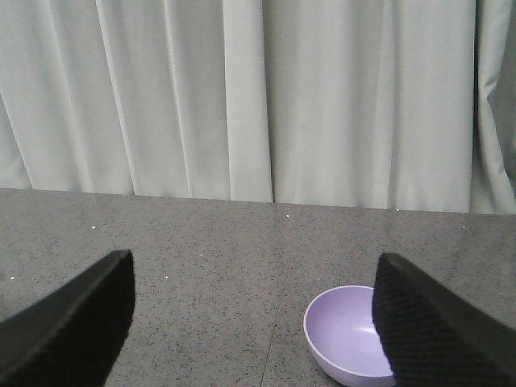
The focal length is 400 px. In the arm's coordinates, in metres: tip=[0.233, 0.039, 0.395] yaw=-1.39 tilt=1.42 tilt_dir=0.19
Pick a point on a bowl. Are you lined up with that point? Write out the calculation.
Bowl: pixel (343, 339)
Going straight down, the gripper lands: below the picture
Error right in the picture ≈ 0.097 m
Error up in the picture ≈ 0.247 m
Picture right, in the arm's axes = (cos(yaw), sin(yaw)) = (cos(-1.39), sin(-1.39)) = (0.180, -0.984)
Picture up, in the arm's axes = (-sin(yaw), cos(yaw)) = (0.984, 0.180)
Move = error right × picture right + error up × picture up = 0.097 × (0.180, -0.984) + 0.247 × (0.984, 0.180) = (0.261, -0.051) m
Goal = tip + move = (0.233, 0.039) + (0.261, -0.051) = (0.494, -0.012) m
Distance to move = √(0.261² + (-0.051)²) = 0.266 m
Lined up (within 0.02 m)? 0.266 ≥ 0.02, so no
